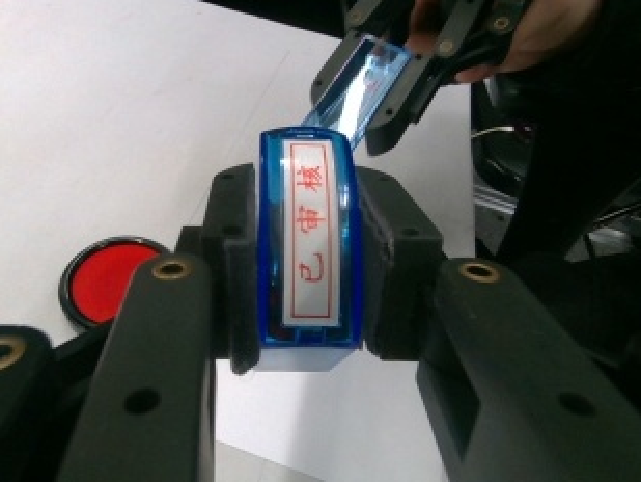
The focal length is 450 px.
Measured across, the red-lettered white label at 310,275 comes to 1.1 cm.
